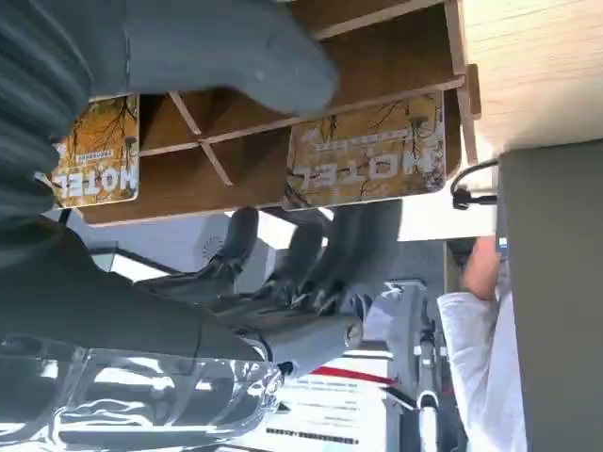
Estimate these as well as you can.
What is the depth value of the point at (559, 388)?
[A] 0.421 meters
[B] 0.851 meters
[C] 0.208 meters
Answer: C
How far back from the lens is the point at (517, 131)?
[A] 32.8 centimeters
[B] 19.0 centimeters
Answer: A
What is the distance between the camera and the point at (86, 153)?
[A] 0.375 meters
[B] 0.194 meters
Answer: B
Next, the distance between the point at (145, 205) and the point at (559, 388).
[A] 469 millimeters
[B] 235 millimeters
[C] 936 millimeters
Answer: B
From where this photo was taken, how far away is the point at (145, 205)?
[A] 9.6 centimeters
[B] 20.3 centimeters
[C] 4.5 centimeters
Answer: B
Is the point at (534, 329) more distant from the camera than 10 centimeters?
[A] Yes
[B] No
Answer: A
